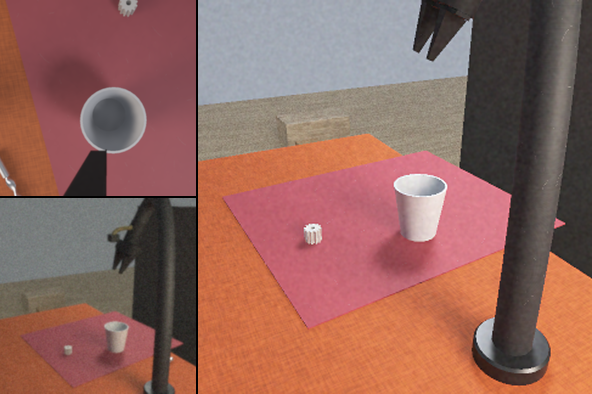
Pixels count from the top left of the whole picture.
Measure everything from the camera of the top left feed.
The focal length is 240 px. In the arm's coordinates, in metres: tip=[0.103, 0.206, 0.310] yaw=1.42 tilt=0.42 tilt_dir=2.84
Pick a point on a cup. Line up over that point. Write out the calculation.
Cup: at (113, 120)
Spot straight below the gripper: (109, 111)
Offset right in the picture ≈ 0.006 m
Offset up in the picture ≈ -0.015 m
Picture right, in the arm's axes = (cos(yaw), sin(yaw)) = (cos(1.42), sin(1.42)) = (0.150, 0.989)
Picture up, in the arm's axes = (-sin(yaw), cos(yaw)) = (-0.989, 0.150)
Move = offset right × picture right + offset up × picture up = 0.006 × (0.150, 0.989) + (-0.015) × (-0.989, 0.150) = (0.016, 0.004) m
New position = tip + move = (0.103, 0.206) + (0.016, 0.004) = (0.119, 0.210) m
Length of the move = √(0.016² + 0.004²) = 0.016 m
Lined up before the move (within 0.02 m)? 0.016 < 0.02, so yes
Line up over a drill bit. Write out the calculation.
Drill bit: at (7, 177)
Spot straight below the gripper: (109, 111)
Offset right in the picture ≈ -0.170 m
Offset up in the picture ≈ -0.109 m
Picture right, in the arm's axes = (cos(yaw), sin(yaw)) = (cos(1.42), sin(1.42)) = (0.150, 0.989)
Picture up, in the arm's axes = (-sin(yaw), cos(yaw)) = (-0.989, 0.150)
Move = offset right × picture right + offset up × picture up = -0.170 × (0.150, 0.989) + (-0.109) × (-0.989, 0.150) = (0.082, -0.184) m
New position = tip + move = (0.103, 0.206) + (0.082, -0.184) = (0.185, 0.022) m
Length of the move = √(0.082² + (-0.184)²) = 0.201 m
Lined up before the move (within 0.02 m)? 0.201 ≥ 0.02, so no
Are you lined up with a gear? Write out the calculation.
Gear: at (129, 1)
Spot straight below the gripper: (109, 111)
Offset right in the picture ≈ 0.030 m
Offset up in the picture ≈ 0.177 m
Picture right, in the arm's axes = (cos(yaw), sin(yaw)) = (cos(1.42), sin(1.42)) = (0.150, 0.989)
Picture up, in the arm's axes = (-sin(yaw), cos(yaw)) = (-0.989, 0.150)
Move = offset right × picture right + offset up × picture up = 0.030 × (0.150, 0.989) + 0.177 × (-0.989, 0.150) = (-0.171, 0.056) m
New position = tip + move = (0.103, 0.206) + (-0.171, 0.056) = (-0.068, 0.262) m
Length of the move = √((-0.171)² + 0.056²) = 0.180 m
Lined up (within 0.02 m)? 0.180 ≥ 0.02, so no
